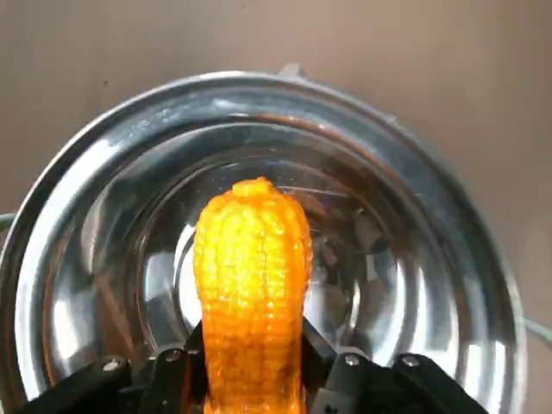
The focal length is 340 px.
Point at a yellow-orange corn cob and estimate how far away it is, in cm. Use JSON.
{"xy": [252, 249], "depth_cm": 11.9}
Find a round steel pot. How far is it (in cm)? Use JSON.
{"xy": [412, 278], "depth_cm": 17.8}
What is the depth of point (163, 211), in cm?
19.3
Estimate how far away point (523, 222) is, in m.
0.246
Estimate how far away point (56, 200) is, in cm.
15.7
